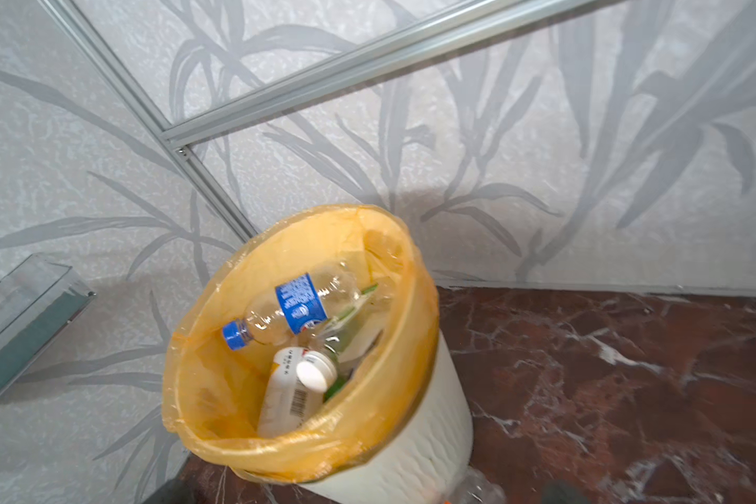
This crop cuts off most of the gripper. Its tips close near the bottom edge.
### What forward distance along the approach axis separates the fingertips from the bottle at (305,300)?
0.307 meters

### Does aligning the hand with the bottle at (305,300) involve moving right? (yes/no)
no

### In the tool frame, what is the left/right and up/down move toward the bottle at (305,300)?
left: 0.070 meters, down: 0.106 meters

